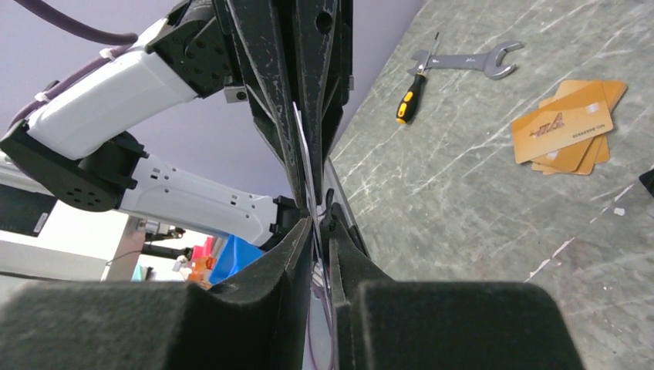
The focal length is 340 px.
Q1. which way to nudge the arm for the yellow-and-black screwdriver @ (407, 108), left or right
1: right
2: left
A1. 1

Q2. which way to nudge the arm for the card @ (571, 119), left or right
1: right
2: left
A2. 1

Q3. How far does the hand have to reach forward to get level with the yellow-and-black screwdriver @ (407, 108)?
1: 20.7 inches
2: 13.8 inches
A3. 2

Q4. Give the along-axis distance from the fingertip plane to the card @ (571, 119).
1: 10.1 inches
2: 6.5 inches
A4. 2

